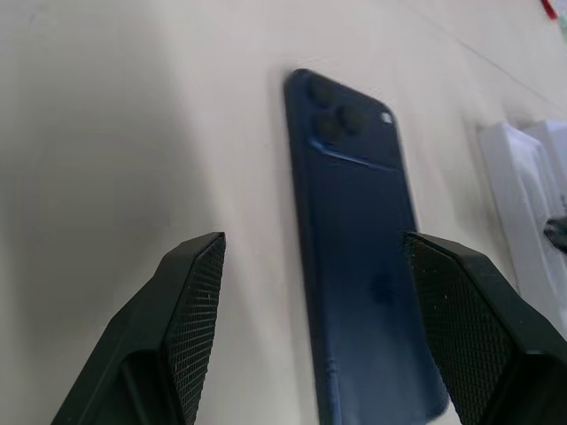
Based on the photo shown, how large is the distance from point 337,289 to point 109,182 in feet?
0.302

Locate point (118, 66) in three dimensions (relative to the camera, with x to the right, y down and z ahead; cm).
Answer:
(-5.6, -5.0, 11.5)

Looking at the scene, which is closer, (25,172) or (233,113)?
(25,172)

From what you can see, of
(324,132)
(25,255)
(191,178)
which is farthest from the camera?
(324,132)

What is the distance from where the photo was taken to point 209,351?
0.084 m

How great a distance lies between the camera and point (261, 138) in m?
0.143

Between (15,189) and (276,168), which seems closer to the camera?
(15,189)

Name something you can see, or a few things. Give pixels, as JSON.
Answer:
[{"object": "phone", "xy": [354, 265]}]

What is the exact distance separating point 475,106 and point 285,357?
268mm

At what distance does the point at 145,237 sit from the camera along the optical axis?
0.104 meters

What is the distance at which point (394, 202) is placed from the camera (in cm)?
18.1

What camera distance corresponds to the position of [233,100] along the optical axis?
5.49 inches

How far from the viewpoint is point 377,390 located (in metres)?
0.138

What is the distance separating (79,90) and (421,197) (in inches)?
6.83

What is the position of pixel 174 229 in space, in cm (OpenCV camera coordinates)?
(-3.6, 0.5, 11.2)

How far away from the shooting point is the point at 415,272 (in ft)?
0.320

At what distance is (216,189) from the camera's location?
0.125 metres

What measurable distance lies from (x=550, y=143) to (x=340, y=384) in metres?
0.339
